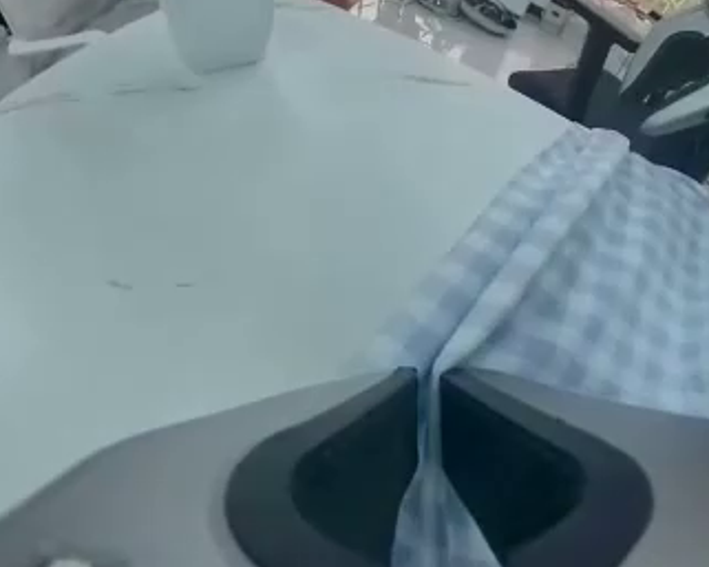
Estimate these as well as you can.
Q1. Camera distance of the surface at (122, 223)?
A1. Around 14.5cm

Q2. Camera distance of the surface at (363, 325)?
A2. Around 13.3cm

Q3. Camera distance of the surface at (434, 73)?
A3. Around 20.7cm

Q4. Camera distance of the surface at (416, 279)?
A4. Around 14.3cm

Q5. Camera distance of the surface at (484, 122)?
A5. Around 18.8cm

Q6. Camera distance of the surface at (546, 82)?
A6. Around 70.1cm

Q7. Estimate the real-world distance between the surface at (416, 279) and the surface at (323, 162).
A7. Around 7.8cm

Q8. i need the depth for the surface at (323, 162)
A8. Around 16.6cm

